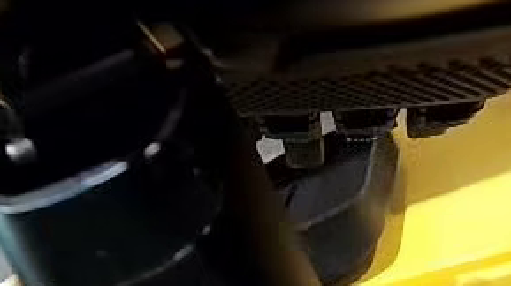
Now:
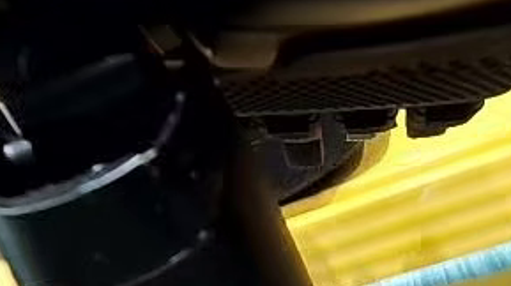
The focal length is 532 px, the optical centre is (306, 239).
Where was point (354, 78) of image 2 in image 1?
on the gripper
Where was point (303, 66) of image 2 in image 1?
on the gripper
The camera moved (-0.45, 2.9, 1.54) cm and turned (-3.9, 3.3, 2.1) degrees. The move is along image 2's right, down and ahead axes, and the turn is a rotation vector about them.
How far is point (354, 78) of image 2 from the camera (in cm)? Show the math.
In image 1: it moves with the camera, so can't triangulate
Depth by eye ≈ 6.6 cm
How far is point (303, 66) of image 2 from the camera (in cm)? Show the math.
In image 1: it moves with the camera, so can't triangulate
Depth by eye ≈ 6.2 cm
